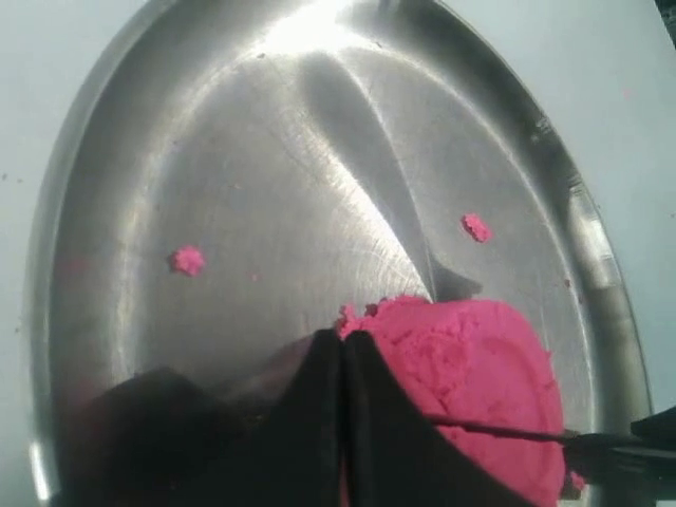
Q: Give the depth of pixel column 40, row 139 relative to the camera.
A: 0.115m
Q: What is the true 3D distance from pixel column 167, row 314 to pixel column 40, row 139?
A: 0.047m
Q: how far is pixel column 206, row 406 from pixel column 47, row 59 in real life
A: 0.089m
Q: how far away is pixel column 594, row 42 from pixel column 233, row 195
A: 0.373m
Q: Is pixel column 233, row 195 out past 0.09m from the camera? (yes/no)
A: Yes
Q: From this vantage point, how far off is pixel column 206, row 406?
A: 0.120m
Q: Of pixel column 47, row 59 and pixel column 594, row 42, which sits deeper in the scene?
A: Pixel column 594, row 42
